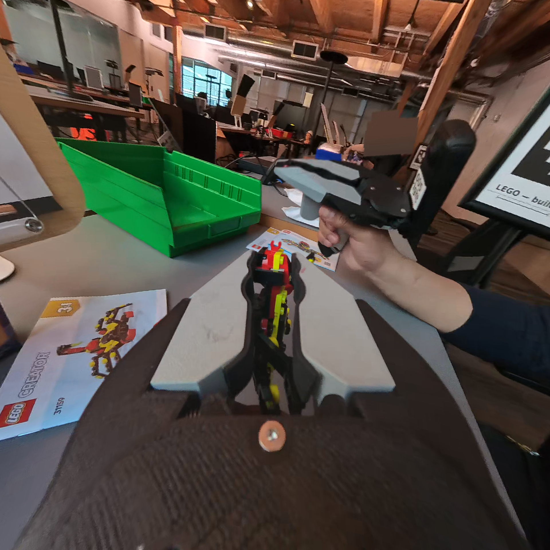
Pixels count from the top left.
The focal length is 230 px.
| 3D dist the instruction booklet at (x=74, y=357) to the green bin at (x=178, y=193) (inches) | 17.8 |
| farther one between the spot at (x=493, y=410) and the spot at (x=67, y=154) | spot at (x=493, y=410) |
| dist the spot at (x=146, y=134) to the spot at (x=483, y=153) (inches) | 269.3 |
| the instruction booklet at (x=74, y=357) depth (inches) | 7.3 |
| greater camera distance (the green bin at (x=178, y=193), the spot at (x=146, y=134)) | spot at (x=146, y=134) |
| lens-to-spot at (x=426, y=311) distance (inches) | 13.0 |
